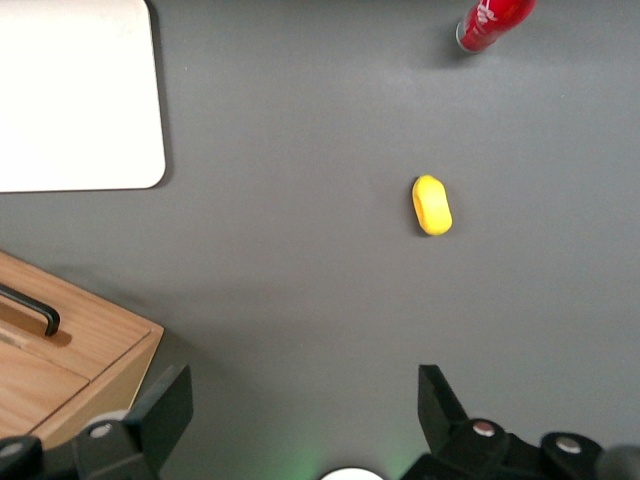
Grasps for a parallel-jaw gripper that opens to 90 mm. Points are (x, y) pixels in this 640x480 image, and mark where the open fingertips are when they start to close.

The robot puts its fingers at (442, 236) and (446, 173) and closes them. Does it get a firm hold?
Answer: No

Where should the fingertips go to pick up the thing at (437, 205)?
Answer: [[408, 209], [449, 199]]

